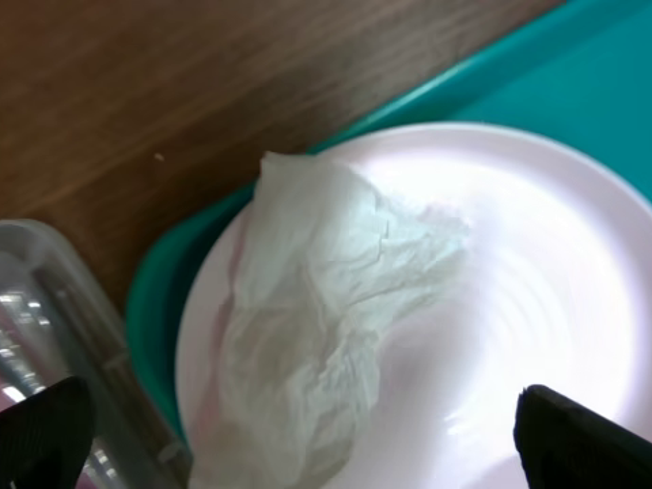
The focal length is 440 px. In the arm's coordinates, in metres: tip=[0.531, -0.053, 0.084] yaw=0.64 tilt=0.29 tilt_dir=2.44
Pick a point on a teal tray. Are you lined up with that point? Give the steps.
Teal tray: pixel (611, 76)
Where the gripper would land: (316, 309)
Error right in the picture ≈ 0.104 m
Error up in the picture ≈ 0.083 m
Picture right, in the arm's axes = (cos(yaw), sin(yaw)) = (cos(0.64), sin(0.64)) = (0.802, 0.597)
Picture up, in the arm's axes = (-sin(yaw), cos(yaw)) = (-0.597, 0.802)
Move = error right * picture right + error up * picture up = 0.104 * (0.802, 0.597) + 0.083 * (-0.597, 0.802) = (0.034, 0.129) m
Goal = tip + move = (0.531, -0.053) + (0.034, 0.129) = (0.565, 0.076) m
Length of the move = sqrt(0.034^2 + 0.129^2) = 0.133 m
Lined up (within 0.02 m)? 0.133 >= 0.02, so no
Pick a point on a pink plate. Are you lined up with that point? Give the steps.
Pink plate: pixel (572, 313)
Where the gripper would land: (316, 309)
Error right in the picture ≈ 0.098 m
Error up in the picture ≈ -0.004 m
Picture right, in the arm's axes = (cos(yaw), sin(yaw)) = (cos(0.64), sin(0.64)) = (0.802, 0.597)
Picture up, in the arm's axes = (-sin(yaw), cos(yaw)) = (-0.597, 0.802)
Move = error right * picture right + error up * picture up = 0.098 * (0.802, 0.597) + (-0.004) * (-0.597, 0.802) = (0.081, 0.055) m
Goal = tip + move = (0.531, -0.053) + (0.081, 0.055) = (0.612, 0.002) m
Length of the move = sqrt(0.081^2 + 0.055^2) = 0.098 m
Lined up (within 0.02 m)? 0.098 >= 0.02, so no
